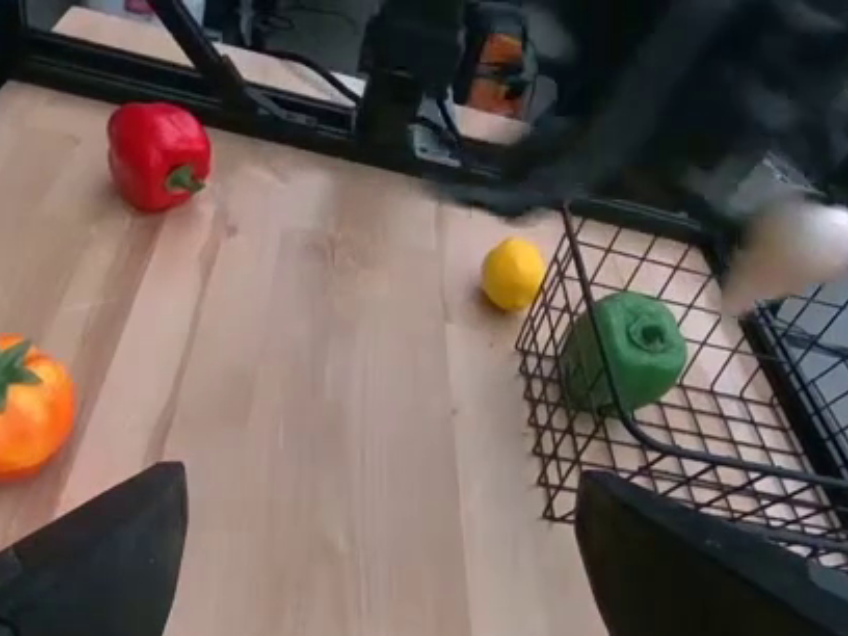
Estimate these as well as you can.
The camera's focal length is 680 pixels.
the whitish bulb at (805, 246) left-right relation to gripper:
Right.
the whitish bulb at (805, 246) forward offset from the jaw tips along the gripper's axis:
17.6cm.
